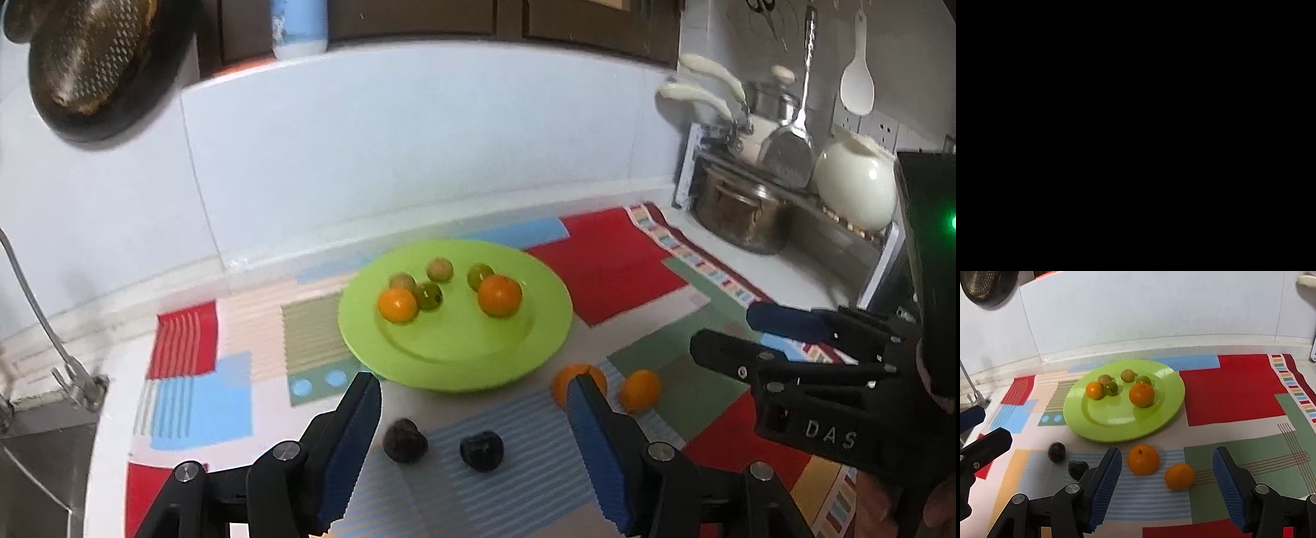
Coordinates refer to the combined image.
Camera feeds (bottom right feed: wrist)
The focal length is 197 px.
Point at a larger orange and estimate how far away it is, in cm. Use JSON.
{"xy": [1143, 460], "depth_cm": 21.9}
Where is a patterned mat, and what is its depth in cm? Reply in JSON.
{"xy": [1235, 389], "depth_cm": 35.4}
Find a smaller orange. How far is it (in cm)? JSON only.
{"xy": [1179, 476], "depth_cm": 20.6}
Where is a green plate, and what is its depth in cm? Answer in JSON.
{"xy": [1167, 414], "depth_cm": 29.1}
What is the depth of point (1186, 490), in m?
0.216
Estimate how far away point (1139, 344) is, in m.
0.416
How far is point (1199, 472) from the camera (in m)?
0.234
